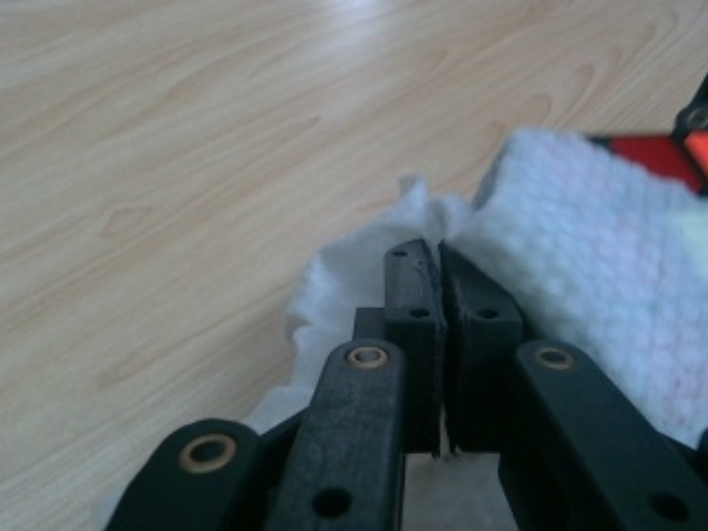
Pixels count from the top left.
Which is farther out, the spot at (32, 326) or the spot at (363, 388)? Answer in a sentence.
That's the spot at (32, 326).
Find the distance between the spot at (140, 344) and the camera. Give it in cm. Tell me briefly.
Close to 17 cm.
How far does the spot at (527, 246) sit from the spot at (32, 326)? Give it in cm. Tell me briefly.
Approximately 17 cm.
How far is the spot at (589, 125) from where the picture was taken? Give it in cm. Tell me briefly.
Estimated at 26 cm.
I need the actual distance from the spot at (425, 131) to the spot at (140, 344), not the on-screen one. Give it in cm. Tell me briefly.
Approximately 16 cm.
What's the distance from my viewpoint to the spot at (425, 131)? Give it in cm. Tell me briefly.
24 cm from the camera.
Could you tell me how far apart the spot at (405, 100) and the spot at (363, 388) really are? Give it in cm. Answer in a sentence.
They're about 22 cm apart.
